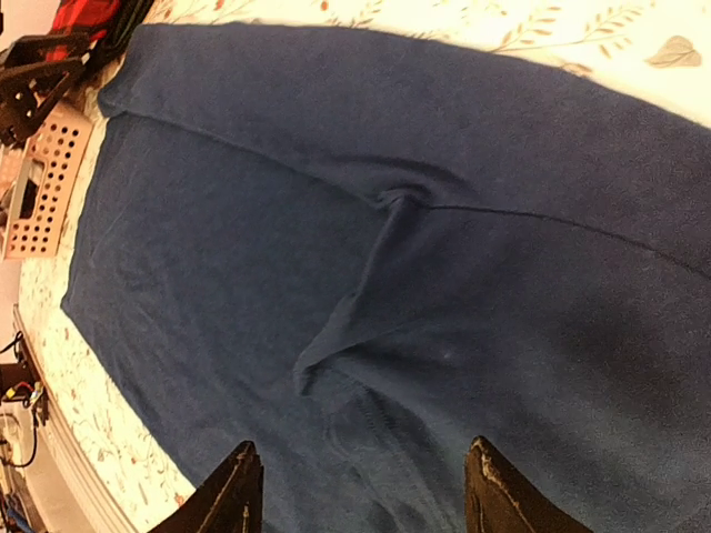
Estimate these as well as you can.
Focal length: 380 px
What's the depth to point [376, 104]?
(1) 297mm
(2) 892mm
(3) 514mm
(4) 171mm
4
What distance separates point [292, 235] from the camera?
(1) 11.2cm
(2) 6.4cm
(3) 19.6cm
3
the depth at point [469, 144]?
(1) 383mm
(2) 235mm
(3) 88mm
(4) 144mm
4
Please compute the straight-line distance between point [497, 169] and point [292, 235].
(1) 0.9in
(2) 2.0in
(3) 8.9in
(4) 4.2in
4
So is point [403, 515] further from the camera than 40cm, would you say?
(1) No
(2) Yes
1
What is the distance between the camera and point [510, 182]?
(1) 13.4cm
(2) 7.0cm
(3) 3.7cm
1
